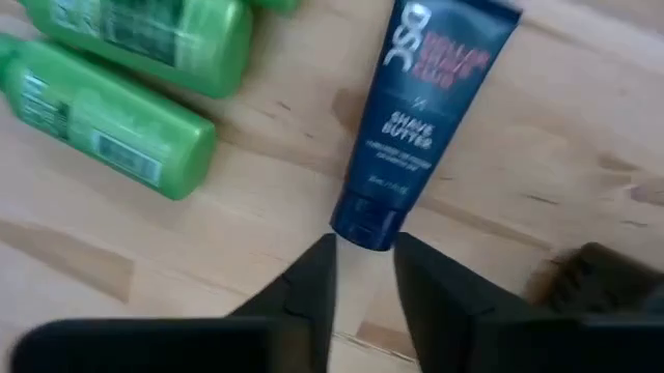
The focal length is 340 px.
A crop window is centered on the green bottles at (113,119). To re-center it on the dark blue tube, which way should it slide, right or left?
=> right
If you nudge a selection box from the green bottles at (113,119) to the dark blue tube on this image using arrow keys, do you press left or right?
=> right
